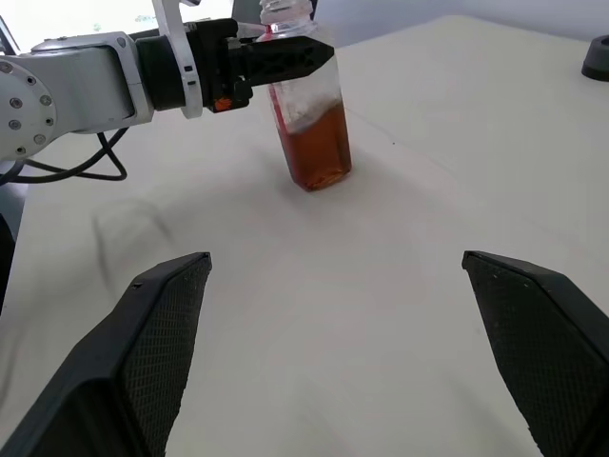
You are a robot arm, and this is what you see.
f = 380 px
Work out how far the reddish-brown drink @ (324,149) is from the camera's viewpoint.
Answer:
32.7 cm
Camera-to-point at (175,68) range?
Answer:
24.3 cm
The point at (198,182) — depth?
Answer:
39.4 cm
Which one is more distant from the lens: the point at (219,190) or the point at (212,101)?
Answer:
the point at (219,190)
Need depth of the point at (38,275) from the camera.
Answer:
32.0 cm
Find the depth of the point at (494,208).
Answer:
30.2 cm
How far are the reddish-brown drink @ (324,149) and the point at (198,182) from each other?
Answer:
14.7 cm
Tell me how far it is between the point at (38,275) and the point at (175,68).
Answer:
22.0 cm
